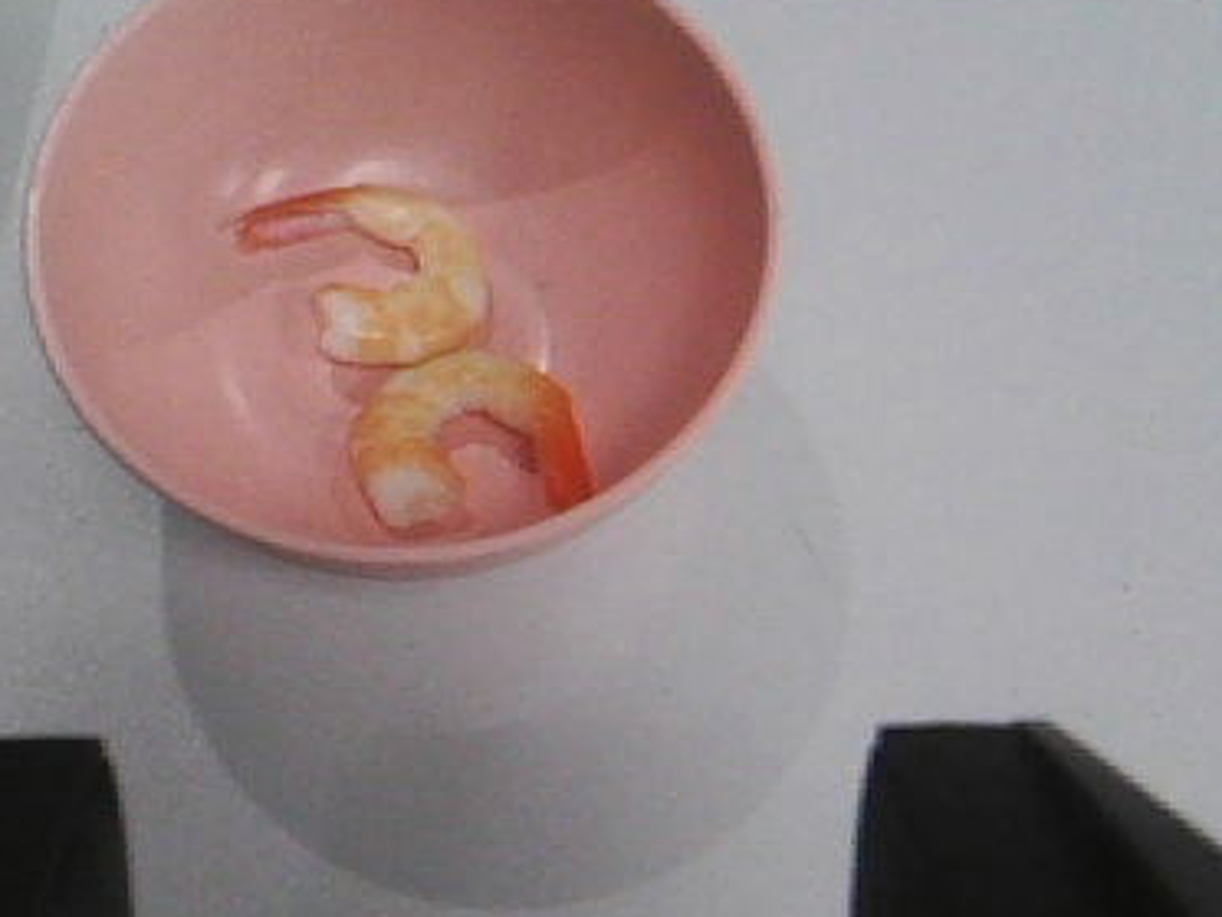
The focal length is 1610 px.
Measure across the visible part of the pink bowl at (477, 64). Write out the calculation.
Real size ~ 13.2 cm
Opposite edges: (55, 123), (747, 354)
Size in the image = sqrt((747 - 55)**2 + (354 - 123)**2) = 730 px
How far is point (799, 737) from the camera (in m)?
0.309
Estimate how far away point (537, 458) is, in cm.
31.5
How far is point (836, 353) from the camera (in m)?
0.342
